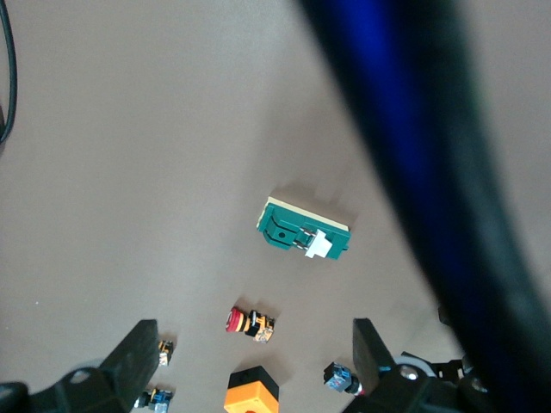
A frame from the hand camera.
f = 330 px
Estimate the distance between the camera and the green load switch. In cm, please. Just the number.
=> 41.4
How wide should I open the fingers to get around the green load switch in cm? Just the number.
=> 5.0
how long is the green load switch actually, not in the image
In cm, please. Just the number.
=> 12.3
